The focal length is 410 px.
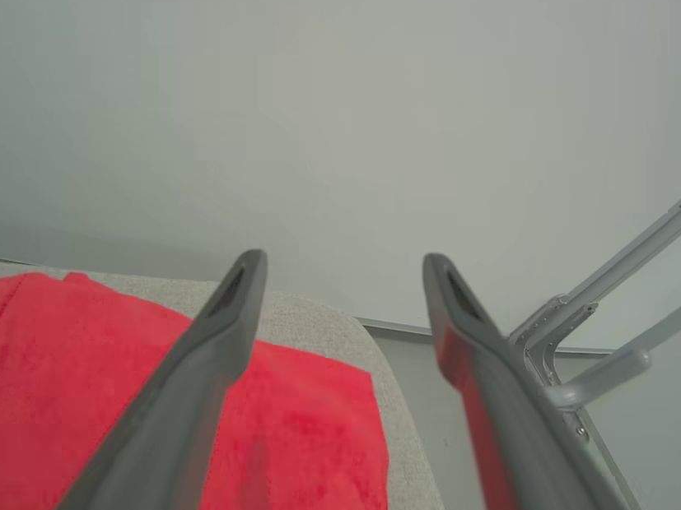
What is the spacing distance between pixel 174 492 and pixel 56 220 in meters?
0.535

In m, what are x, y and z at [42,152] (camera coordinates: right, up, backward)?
(-0.313, 0.108, -0.417)

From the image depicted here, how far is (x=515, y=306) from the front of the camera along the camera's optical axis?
31.24 inches

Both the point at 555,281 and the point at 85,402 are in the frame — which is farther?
the point at 555,281

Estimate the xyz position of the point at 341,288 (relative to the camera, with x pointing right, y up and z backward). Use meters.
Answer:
(0.001, -0.055, -0.677)

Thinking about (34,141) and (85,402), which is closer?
(85,402)

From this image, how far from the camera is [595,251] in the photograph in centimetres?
69.2

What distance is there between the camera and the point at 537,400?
6.7 centimetres

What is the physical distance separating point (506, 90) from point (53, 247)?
58.9 centimetres

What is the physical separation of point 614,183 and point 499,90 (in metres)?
0.268

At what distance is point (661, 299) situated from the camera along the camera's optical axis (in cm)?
73.4

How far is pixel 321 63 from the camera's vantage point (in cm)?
40.0

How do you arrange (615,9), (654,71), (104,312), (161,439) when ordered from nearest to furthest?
(161,439) < (104,312) < (615,9) < (654,71)

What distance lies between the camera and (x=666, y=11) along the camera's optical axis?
392mm

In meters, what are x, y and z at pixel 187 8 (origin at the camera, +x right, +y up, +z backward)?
(-0.135, 0.217, -0.344)

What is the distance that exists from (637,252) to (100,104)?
2.475 feet

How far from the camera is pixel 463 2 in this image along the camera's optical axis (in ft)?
1.245

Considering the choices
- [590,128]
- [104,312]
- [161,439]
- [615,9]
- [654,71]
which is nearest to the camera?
[161,439]

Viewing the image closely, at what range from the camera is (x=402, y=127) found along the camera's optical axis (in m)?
0.471

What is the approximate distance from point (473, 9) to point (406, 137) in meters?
0.150

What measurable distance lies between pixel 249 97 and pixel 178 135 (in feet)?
0.289

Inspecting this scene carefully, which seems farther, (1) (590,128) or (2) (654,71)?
(1) (590,128)

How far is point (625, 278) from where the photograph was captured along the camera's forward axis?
656 mm
